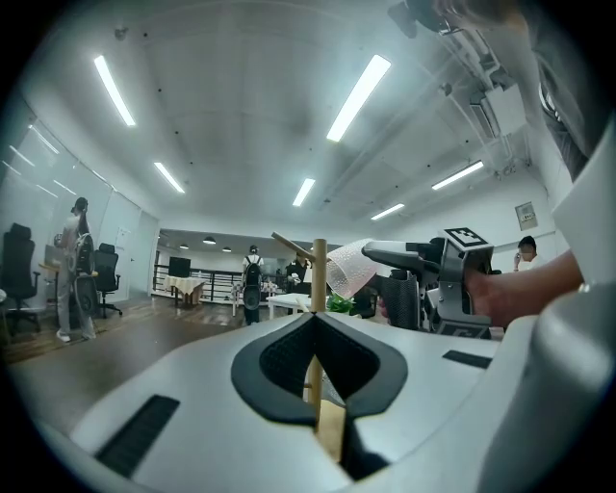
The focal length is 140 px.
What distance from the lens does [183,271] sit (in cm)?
280.7

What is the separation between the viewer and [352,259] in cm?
20.5

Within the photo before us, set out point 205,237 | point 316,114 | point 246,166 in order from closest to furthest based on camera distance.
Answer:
point 316,114
point 246,166
point 205,237

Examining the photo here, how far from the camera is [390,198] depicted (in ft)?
13.70

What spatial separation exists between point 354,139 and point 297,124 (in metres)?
1.15

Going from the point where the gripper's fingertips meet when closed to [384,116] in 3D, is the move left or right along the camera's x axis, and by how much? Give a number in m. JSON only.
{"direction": "right", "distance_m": 1.291}

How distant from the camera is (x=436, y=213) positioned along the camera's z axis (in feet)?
11.95

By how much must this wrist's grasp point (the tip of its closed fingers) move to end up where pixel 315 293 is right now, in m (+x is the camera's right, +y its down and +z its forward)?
(0.000, 0.016, 0.085)

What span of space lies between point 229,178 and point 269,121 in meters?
2.19

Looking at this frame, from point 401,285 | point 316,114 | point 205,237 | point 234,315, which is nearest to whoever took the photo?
point 401,285

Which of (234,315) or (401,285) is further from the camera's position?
(234,315)

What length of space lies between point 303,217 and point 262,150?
8.538ft

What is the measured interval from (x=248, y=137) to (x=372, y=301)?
4024mm

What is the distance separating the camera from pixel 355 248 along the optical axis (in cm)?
21.5

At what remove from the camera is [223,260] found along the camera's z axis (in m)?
4.82

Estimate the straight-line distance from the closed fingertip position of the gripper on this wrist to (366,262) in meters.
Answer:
0.12

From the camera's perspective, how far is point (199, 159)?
2.86 m

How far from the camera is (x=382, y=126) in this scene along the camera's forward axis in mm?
2074

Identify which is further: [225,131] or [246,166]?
[246,166]

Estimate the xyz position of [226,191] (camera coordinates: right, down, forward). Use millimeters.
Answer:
(-2633, -1647, 4123)

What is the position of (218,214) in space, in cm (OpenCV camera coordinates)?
(-287.3, -90.0, 409.1)

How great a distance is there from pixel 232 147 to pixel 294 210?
2873 mm

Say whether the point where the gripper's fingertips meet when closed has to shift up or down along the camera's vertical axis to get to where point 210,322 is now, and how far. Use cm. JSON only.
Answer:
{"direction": "down", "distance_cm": 142.3}

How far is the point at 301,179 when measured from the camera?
385.5 cm

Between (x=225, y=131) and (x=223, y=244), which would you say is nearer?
(x=225, y=131)

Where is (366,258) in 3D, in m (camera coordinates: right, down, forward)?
(0.084, 0.023, 0.205)

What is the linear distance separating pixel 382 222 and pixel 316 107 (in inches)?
192.57
